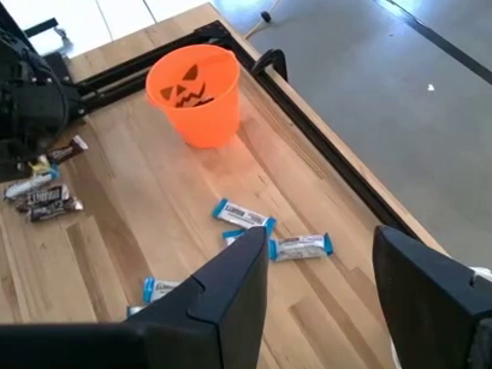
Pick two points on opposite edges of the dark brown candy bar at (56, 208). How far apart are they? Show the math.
Actual size ≈ 7.8 cm
Endpoints: (28, 216), (79, 202)
Apparent size = √((79 - 28)² + (216 - 202)²) = 53 px
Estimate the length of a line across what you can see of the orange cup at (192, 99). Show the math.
Actual size ≈ 16.7 cm
Endpoints: (192, 46), (192, 144)
Apparent size = 144 - 46 = 98 px
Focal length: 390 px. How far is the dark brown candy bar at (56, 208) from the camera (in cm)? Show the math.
Distance = focal length · actual size / apparent size = 390 · 7.8 / 53 = 57.4 cm
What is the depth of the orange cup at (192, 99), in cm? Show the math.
Distance = focal length · actual size / apparent size = 390 · 16.7 / 98 = 66.5 cm
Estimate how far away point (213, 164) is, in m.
0.657
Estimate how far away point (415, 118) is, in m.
1.819
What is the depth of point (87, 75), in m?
0.795
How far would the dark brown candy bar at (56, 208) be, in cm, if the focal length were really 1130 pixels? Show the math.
Distance = focal length · actual size / apparent size = 1130 · 7.8 / 53 = 166.3 cm
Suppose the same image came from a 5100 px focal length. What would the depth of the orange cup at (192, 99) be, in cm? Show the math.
Distance = focal length · actual size / apparent size = 5100 · 16.7 / 98 = 869.1 cm
